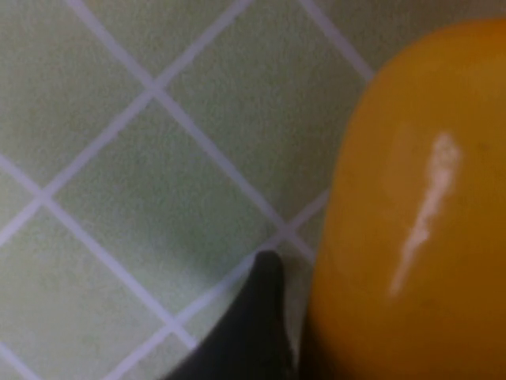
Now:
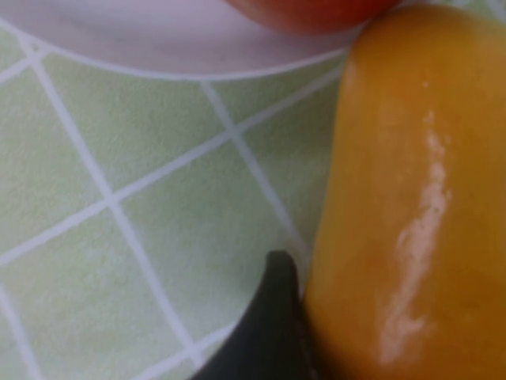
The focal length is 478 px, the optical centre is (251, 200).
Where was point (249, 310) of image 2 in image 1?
on the gripper
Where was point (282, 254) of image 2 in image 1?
on the gripper
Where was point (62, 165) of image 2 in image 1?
out of view
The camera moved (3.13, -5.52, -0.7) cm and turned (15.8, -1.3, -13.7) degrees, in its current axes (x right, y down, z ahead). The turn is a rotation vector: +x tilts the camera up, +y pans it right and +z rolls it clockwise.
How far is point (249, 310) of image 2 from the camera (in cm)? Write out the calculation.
Same point in image 1: it moves with the camera, so can't triangulate
Estimated depth ≈ 8.7 cm
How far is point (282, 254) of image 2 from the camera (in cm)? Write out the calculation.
Same point in image 1: it moves with the camera, so can't triangulate
Estimated depth ≈ 11.6 cm
